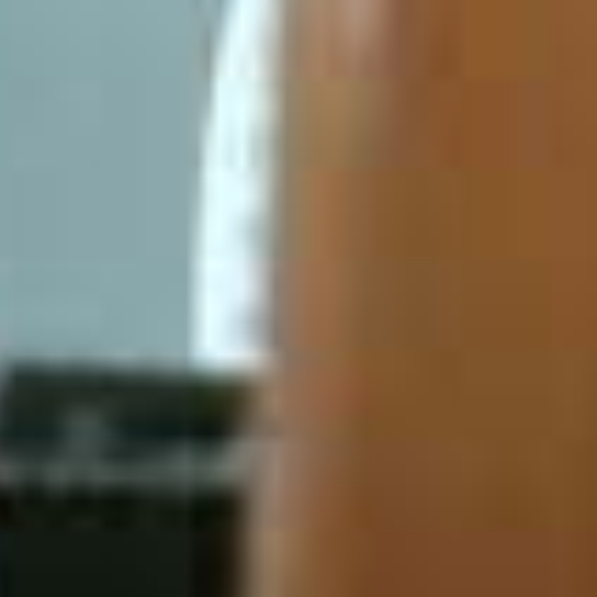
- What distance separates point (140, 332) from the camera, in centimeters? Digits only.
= 21.9
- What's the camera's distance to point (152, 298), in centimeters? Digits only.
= 21.7
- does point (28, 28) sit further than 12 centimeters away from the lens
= yep
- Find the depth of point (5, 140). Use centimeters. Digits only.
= 24.1
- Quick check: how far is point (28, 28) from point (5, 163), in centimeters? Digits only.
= 1.9
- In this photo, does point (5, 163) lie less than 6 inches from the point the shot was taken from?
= nope
